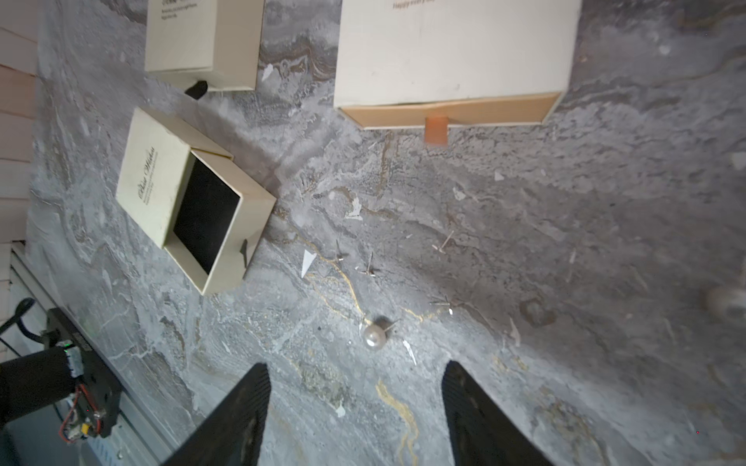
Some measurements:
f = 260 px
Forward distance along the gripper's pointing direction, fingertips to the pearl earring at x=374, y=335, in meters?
0.047
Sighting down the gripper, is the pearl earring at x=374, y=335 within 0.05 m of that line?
Yep.
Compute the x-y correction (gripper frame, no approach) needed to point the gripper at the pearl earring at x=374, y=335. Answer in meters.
0.009 to the right; 0.030 down
